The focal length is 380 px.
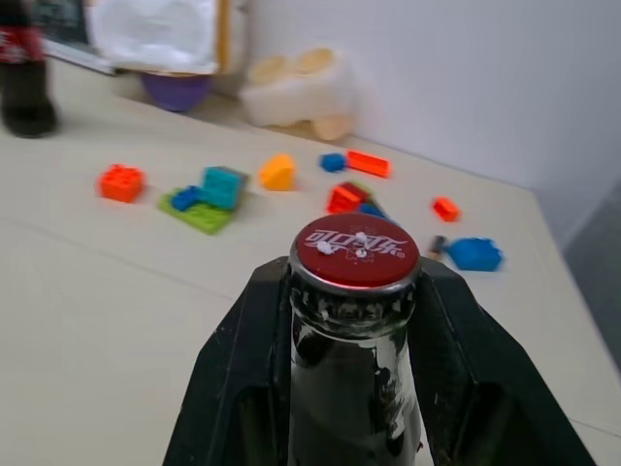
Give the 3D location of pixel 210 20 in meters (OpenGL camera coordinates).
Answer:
(-0.113, 0.249, -0.446)

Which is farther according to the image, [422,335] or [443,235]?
[443,235]

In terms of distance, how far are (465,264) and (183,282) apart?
0.275 metres

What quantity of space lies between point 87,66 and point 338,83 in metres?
0.366

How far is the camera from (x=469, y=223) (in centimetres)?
47.6

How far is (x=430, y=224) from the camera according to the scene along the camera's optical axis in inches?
17.79

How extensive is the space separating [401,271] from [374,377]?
24 millimetres

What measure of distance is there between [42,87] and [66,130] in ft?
0.158

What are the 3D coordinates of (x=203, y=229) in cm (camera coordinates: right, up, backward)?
(-9.3, 0.2, -34.4)

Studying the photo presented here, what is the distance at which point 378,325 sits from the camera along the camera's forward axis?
7.6 centimetres

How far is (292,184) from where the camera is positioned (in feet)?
1.462

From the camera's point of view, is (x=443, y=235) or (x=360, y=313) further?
(x=443, y=235)

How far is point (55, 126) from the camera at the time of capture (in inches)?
16.37

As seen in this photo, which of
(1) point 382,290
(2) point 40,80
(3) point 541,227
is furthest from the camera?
(3) point 541,227

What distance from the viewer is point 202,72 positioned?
0.463 metres

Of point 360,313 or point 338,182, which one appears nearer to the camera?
point 360,313

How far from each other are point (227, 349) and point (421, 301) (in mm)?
40

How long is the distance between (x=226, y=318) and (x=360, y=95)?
0.552m

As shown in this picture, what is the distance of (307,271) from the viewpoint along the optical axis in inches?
3.06

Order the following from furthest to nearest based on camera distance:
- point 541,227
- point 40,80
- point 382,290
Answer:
point 541,227 > point 40,80 > point 382,290

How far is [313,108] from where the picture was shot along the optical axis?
517 millimetres

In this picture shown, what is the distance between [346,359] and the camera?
80mm

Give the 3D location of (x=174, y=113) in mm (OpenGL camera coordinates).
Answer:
(-180, 163, -518)
